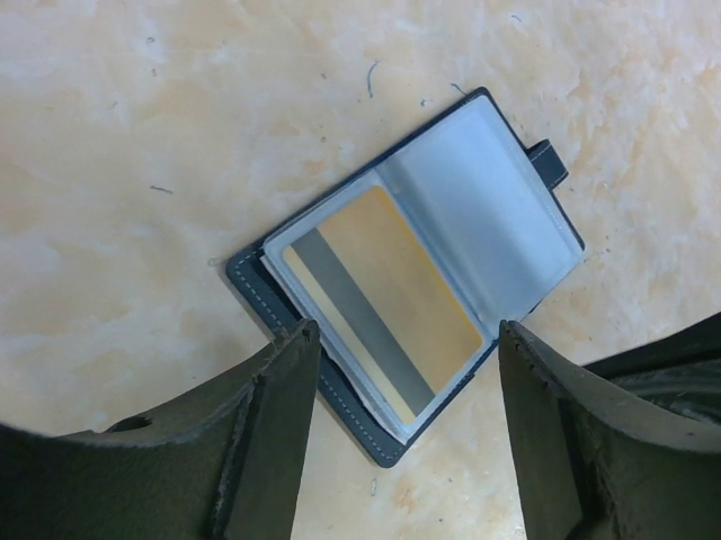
**Is the card holder at (x=491, y=214) less than 50 centimeters from the camera?**
yes

**Is the spot at pixel (x=6, y=155) less than 35 centimeters from the camera?**
yes

**Is the spot at pixel (x=165, y=399) less than 10 centimeters from the camera?**
no

**Is the spot at pixel (x=443, y=308) less than 50 centimeters from the camera?**
yes

**Is the gold credit card at (x=390, y=298) less than 9.6 centimeters from the camera?**
no

**Is the spot at pixel (x=79, y=294) less than 30 centimeters from the camera?**
yes

**am i right that the spot at pixel (x=484, y=414) is further from camera than the spot at pixel (x=277, y=456)**
yes

